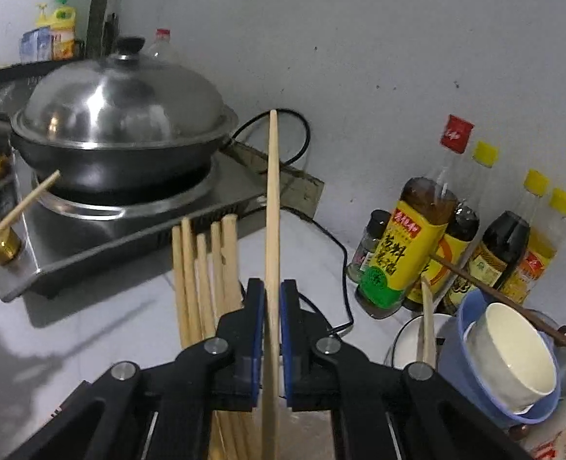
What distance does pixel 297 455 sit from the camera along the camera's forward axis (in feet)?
0.697

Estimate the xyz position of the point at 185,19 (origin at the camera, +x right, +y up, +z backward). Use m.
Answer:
(-0.230, 0.501, -0.557)

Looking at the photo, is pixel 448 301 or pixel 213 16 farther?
pixel 213 16

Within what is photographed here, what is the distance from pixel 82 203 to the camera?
0.284 meters

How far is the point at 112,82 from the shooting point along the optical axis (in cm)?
25.9

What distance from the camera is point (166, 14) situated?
590 millimetres

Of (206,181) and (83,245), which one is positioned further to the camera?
(206,181)

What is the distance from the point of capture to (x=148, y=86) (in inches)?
10.95

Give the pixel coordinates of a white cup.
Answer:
(508, 364)

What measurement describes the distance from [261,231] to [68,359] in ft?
1.123

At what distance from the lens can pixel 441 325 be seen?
1.061 feet

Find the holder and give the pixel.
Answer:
(207,271)

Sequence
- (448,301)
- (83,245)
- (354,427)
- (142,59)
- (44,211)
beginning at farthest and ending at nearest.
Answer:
(448,301) → (142,59) → (44,211) → (83,245) → (354,427)

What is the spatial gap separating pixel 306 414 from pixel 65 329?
0.873 ft

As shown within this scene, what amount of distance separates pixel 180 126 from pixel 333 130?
10.12 inches

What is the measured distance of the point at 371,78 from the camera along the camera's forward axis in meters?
0.389

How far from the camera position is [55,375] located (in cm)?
20.3

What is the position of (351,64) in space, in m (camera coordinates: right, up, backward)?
(0.108, 0.251, -0.399)

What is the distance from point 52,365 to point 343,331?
33.3 cm
